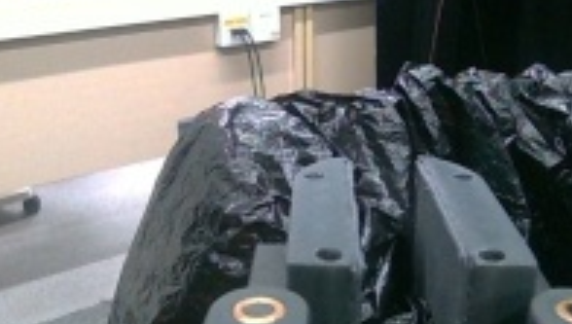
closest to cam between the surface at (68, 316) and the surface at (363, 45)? The surface at (68, 316).
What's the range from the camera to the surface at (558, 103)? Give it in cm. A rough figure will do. Around 21 cm.
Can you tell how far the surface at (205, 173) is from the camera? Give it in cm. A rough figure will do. Around 15 cm.
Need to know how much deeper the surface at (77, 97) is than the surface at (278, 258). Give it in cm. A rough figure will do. Around 137 cm.
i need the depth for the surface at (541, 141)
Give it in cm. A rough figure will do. Around 21 cm.
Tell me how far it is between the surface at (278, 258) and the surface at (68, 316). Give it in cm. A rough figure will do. Around 159 cm.
